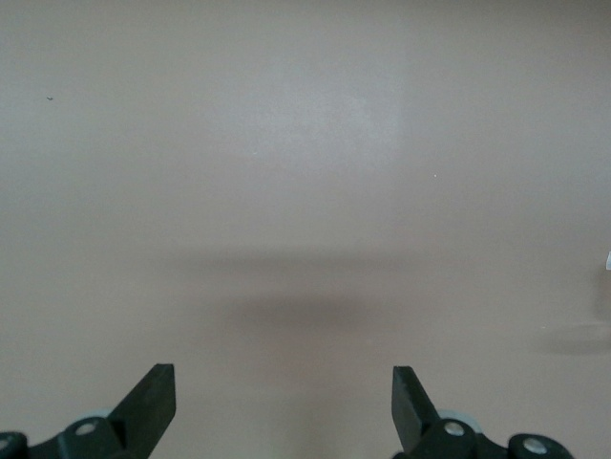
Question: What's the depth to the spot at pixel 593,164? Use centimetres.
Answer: Roughly 55.8 cm from the viewpoint.

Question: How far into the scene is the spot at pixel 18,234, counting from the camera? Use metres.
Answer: Maybe 0.574 m.

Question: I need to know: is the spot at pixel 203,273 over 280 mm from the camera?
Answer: yes

